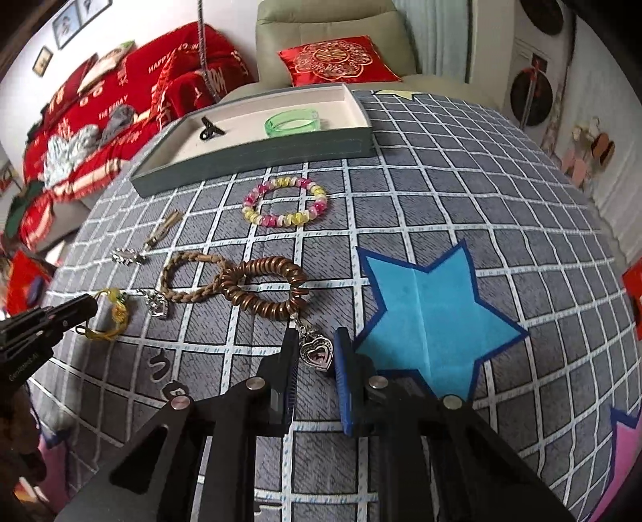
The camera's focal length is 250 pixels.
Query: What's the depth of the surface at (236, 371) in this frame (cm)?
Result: 13.2cm.
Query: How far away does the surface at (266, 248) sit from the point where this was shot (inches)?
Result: 7.0in.
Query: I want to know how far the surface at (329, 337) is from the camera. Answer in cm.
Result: 13.7cm.
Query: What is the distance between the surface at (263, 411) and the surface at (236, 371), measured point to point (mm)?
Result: 74mm.
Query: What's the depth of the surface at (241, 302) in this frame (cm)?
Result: 14.6cm.
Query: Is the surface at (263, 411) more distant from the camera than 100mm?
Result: No.
